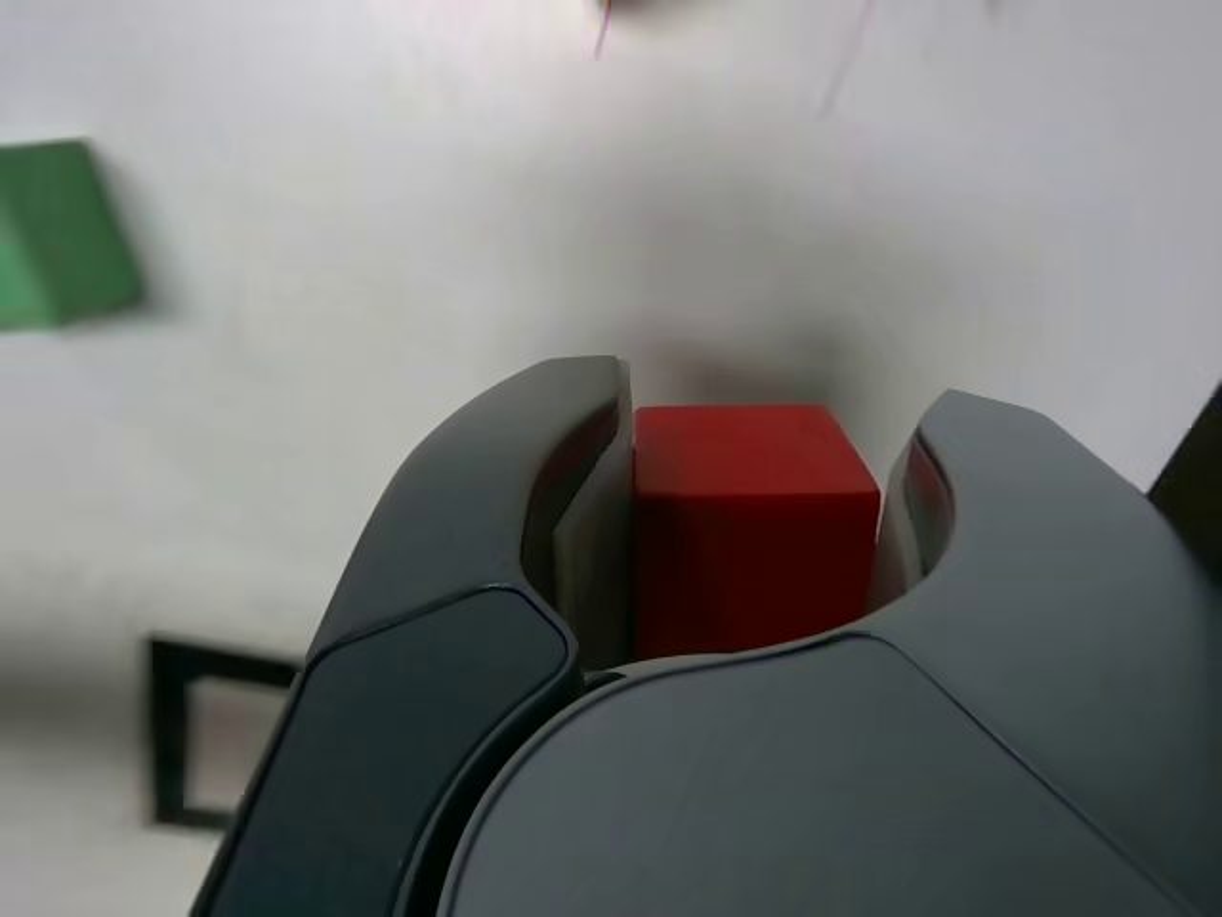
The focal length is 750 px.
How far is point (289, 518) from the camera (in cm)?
24.0
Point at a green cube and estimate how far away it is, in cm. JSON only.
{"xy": [63, 260], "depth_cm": 18.6}
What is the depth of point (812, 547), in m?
0.113
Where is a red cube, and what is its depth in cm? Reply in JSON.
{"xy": [753, 518], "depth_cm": 11.2}
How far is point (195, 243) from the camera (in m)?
0.200
